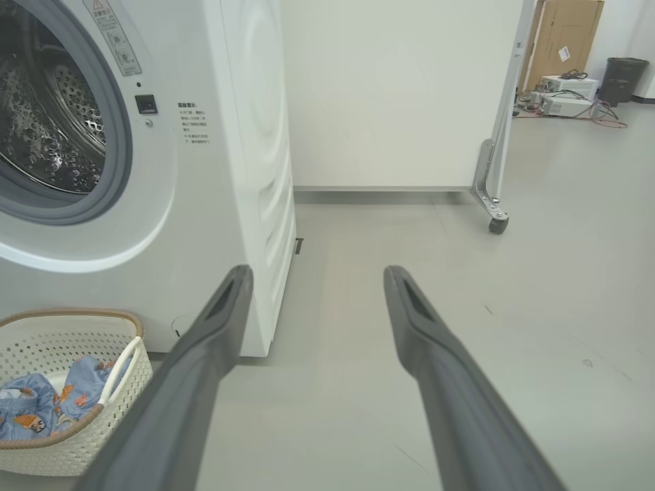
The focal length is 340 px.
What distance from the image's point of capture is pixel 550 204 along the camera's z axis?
1150mm

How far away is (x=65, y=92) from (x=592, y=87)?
325.6 cm

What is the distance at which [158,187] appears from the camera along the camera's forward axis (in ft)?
1.36

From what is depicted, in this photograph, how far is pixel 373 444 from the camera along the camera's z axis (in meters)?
0.50

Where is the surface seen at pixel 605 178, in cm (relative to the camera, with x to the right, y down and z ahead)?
(106.4, -25.8, 133.2)

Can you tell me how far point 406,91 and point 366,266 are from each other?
19.39 inches

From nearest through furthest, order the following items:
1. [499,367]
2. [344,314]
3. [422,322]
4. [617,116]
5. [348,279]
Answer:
1. [422,322]
2. [499,367]
3. [344,314]
4. [348,279]
5. [617,116]

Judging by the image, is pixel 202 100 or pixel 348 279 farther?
pixel 348 279

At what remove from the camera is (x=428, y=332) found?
79 millimetres

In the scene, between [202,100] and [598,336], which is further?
[598,336]

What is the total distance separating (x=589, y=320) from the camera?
717 millimetres

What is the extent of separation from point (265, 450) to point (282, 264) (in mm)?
355

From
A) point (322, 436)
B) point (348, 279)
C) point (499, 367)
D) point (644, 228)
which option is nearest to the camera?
point (322, 436)

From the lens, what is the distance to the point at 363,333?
68.4cm

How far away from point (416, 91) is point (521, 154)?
88.6 centimetres

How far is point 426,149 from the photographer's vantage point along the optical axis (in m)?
1.02

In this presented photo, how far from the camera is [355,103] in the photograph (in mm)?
945

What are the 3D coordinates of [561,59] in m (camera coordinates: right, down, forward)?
(1.786, -1.421, 2.613)

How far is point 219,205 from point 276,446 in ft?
1.19

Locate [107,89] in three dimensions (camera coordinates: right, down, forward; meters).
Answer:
(-0.242, -0.172, 0.348)

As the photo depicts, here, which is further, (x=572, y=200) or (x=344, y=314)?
(x=572, y=200)

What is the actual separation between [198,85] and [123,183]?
0.18 metres

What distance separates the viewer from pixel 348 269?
85.3 cm
